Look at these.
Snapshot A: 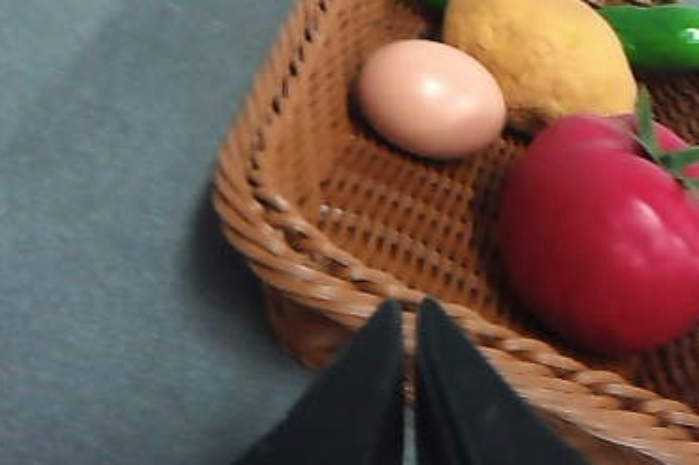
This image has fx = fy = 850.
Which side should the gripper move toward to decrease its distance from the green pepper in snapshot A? right
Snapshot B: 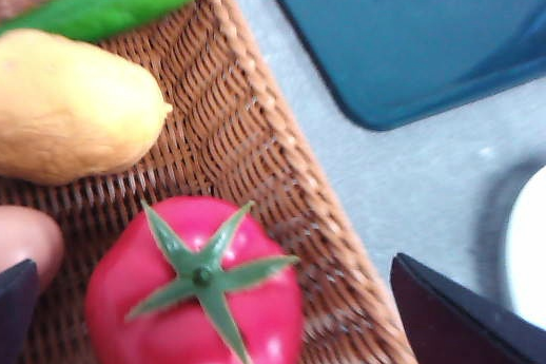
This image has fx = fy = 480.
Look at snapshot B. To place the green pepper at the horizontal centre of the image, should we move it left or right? right
